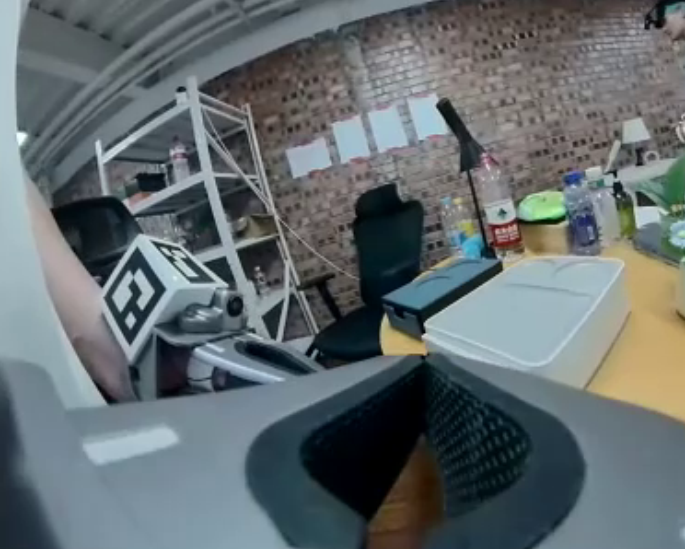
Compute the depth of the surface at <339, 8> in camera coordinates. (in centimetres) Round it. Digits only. 153
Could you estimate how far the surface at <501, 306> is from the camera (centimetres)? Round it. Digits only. 35
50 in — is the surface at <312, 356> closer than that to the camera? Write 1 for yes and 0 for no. 0
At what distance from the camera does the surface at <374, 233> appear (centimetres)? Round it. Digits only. 165
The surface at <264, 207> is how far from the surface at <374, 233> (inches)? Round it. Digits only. 37
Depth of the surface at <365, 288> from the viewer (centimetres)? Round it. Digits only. 173
